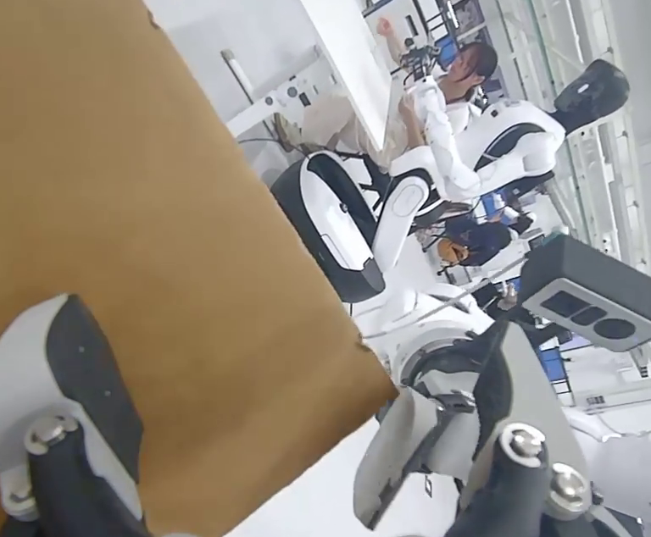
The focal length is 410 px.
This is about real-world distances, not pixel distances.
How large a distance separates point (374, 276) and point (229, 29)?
1.575 m

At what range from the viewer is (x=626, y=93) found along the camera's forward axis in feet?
4.988

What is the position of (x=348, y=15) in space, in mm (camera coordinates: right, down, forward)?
(86, -967, 1623)

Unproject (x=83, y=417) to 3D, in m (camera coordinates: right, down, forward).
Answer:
(-0.048, 0.030, 0.074)

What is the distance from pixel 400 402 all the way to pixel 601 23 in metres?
7.200

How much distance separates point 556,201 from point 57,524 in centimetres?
722.8

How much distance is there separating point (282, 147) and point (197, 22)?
0.711 m

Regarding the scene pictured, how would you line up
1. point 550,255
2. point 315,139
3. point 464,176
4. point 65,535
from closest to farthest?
point 65,535 → point 550,255 → point 464,176 → point 315,139

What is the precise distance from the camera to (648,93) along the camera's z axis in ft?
19.241

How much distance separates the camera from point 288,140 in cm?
219.8

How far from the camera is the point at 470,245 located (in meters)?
4.837

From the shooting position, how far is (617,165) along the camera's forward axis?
611.2cm

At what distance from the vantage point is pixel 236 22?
7.745 ft

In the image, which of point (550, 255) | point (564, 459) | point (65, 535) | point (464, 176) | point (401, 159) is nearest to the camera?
point (65, 535)

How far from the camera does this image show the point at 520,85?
6.316m

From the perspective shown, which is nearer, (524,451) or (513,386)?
(524,451)

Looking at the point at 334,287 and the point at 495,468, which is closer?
the point at 495,468

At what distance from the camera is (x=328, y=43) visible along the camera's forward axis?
1.248 metres

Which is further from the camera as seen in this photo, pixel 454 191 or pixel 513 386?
pixel 454 191

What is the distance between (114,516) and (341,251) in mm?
1760

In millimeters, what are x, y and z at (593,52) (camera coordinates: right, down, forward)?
(3608, -2911, 5741)

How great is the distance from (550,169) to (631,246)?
6213 millimetres

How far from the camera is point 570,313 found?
0.215m
